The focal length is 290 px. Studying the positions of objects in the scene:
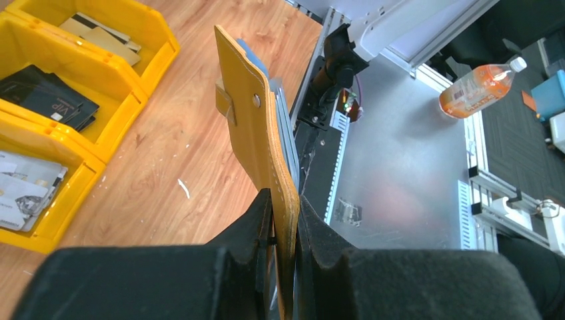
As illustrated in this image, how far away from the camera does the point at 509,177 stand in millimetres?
2462

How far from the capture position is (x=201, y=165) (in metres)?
0.461

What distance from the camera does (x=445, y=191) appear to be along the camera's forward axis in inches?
27.25

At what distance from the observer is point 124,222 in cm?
38.4

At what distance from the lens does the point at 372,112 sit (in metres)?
0.694

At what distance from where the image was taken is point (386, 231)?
22.24 inches

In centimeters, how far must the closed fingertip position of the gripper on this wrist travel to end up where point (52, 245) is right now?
32.0

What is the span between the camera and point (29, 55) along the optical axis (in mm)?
391

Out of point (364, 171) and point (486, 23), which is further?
point (486, 23)

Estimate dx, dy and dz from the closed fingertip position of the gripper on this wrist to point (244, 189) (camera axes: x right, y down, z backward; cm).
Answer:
(-7.0, 2.6, -32.7)

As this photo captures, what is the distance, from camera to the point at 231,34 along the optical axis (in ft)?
1.962

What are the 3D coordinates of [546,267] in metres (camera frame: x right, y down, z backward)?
(0.626, 0.253, -0.689)

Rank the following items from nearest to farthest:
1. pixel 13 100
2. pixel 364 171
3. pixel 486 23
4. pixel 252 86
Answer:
pixel 252 86 → pixel 13 100 → pixel 364 171 → pixel 486 23

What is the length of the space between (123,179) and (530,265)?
895 mm

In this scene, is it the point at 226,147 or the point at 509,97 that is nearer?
the point at 226,147

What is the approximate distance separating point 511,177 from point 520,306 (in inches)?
122.54

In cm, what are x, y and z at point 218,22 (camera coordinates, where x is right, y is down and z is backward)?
(-14.4, -29.3, -59.7)

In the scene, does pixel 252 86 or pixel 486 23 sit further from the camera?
pixel 486 23

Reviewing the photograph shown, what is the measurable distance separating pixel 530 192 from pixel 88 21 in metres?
3.240

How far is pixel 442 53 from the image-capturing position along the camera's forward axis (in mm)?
2221

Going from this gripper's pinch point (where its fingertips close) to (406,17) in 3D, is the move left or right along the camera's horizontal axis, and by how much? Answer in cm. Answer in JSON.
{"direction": "right", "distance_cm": 18.6}

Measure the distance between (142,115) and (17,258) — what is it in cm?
23.7

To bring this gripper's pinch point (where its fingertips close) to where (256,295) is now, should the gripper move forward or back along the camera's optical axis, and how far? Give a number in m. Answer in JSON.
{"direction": "back", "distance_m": 0.082}

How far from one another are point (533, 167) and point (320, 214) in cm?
316.9

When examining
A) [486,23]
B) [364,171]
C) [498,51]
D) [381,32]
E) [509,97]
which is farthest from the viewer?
[509,97]

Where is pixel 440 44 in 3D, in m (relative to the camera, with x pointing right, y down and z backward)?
(0.416, -0.322, -0.775)

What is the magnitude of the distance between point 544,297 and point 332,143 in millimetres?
639
